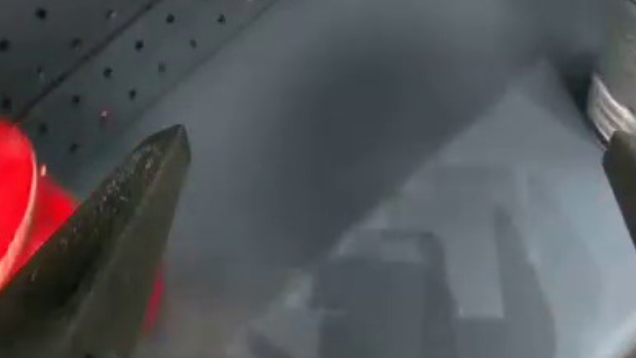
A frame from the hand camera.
**distance camera pixel (x=303, y=288)
Tell me briefly.**
The camera is separated from pixel (x=303, y=288) by 25.9 centimeters.

**pixel (x=360, y=195) vs pixel (x=564, y=262), which is further away
Tell me briefly.**
Looking at pixel (x=360, y=195) and pixel (x=564, y=262), the one further back is pixel (x=360, y=195).

**Taking depth into account, what's the distance between pixel (x=303, y=288) and pixel (x=360, y=195)? Tell me briefly.**
Measured in 3D, the distance from pixel (x=303, y=288) to pixel (x=360, y=195) is 5.4 centimeters.

**Hey, which is nearer the camera, pixel (x=478, y=113) or pixel (x=291, y=49)? Tell me briefly.**
In the depth comparison of pixel (x=478, y=113) and pixel (x=291, y=49), the closer one is pixel (x=478, y=113).

**Could you estimate how far pixel (x=54, y=159) is from the camera? Tell me briefly.**
Measured from the camera, pixel (x=54, y=159) is 33.5 centimeters away.

**Between pixel (x=478, y=113) and pixel (x=564, y=262), how far is it? Tell me briefly.**
The vector from pixel (x=564, y=262) to pixel (x=478, y=113) has a length of 8.7 centimeters.

**In this image, is pixel (x=380, y=46) over 48 centimeters away from the camera? (yes/no)**
No.

